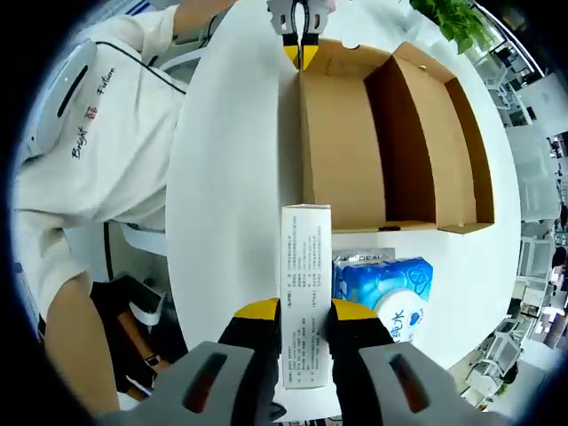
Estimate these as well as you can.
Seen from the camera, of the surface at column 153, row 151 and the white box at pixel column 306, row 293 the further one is the surface at column 153, row 151.
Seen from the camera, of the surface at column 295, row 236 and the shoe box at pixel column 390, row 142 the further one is the shoe box at pixel column 390, row 142.
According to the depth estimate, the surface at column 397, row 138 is 24.1 cm from the camera.
